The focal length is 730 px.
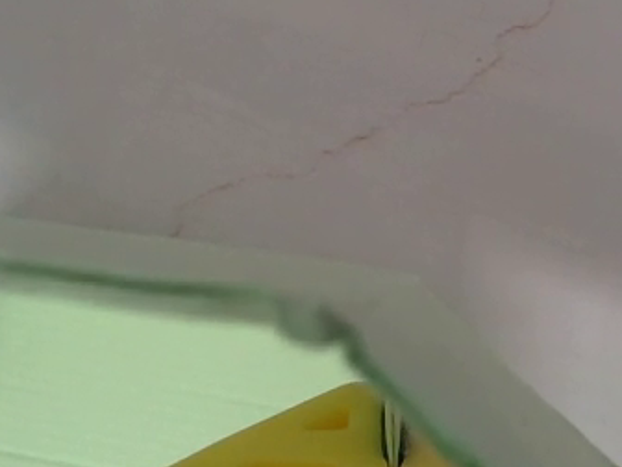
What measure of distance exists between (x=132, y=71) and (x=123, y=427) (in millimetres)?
108

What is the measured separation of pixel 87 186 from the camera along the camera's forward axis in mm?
234

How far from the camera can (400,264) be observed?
208mm

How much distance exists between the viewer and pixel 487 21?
8.36 inches

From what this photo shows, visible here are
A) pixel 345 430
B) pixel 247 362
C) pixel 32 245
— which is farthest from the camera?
pixel 32 245

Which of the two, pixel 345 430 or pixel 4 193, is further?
pixel 4 193

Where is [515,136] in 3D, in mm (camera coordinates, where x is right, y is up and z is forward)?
(60, 28, 206)

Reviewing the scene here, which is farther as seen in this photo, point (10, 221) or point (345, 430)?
point (10, 221)

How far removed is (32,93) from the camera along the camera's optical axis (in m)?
0.243

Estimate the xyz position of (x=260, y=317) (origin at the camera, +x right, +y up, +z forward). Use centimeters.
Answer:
(-1.3, -2.3, 20.5)

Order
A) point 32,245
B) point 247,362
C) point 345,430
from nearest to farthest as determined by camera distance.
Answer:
point 345,430 < point 247,362 < point 32,245

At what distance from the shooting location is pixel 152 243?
0.736ft

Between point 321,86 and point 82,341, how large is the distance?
0.334 ft

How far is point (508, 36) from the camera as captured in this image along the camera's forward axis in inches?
8.29

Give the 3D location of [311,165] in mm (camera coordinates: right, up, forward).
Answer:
(1, 20, 218)

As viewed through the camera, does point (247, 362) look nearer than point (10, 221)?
Yes

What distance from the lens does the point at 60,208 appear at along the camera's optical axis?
0.769ft

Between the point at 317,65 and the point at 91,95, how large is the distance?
0.242ft

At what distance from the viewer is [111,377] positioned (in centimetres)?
21.7

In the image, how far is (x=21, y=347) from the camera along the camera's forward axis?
0.222m

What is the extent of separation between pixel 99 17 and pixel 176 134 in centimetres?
5.0

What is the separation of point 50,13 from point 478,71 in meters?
0.143

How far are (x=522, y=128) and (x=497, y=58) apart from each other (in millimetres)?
23
